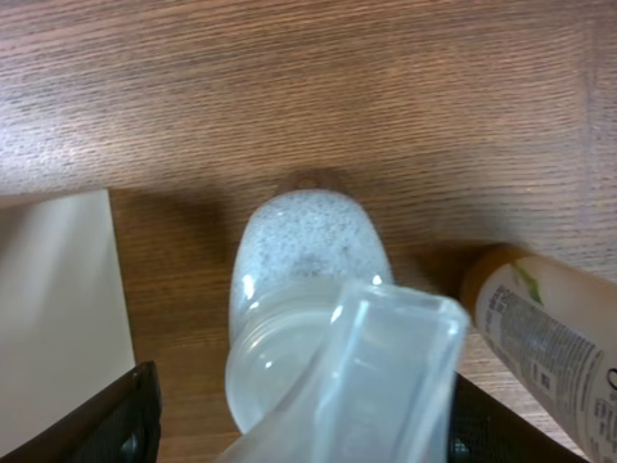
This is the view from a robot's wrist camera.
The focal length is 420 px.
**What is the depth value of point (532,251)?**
The distance from the camera to point (532,251) is 21.0 centimetres.

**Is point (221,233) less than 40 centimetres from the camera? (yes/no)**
yes

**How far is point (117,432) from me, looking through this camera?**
Along the camera's viewing axis, point (117,432) is 6.9 centimetres out.

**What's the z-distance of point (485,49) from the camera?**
Along the camera's viewing axis, point (485,49) is 19.2 centimetres out.

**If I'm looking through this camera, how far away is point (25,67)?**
Point (25,67) appears at a camera distance of 19.6 centimetres.

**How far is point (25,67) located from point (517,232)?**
The estimated distance from point (517,232) to point (25,67) is 25.3 centimetres.

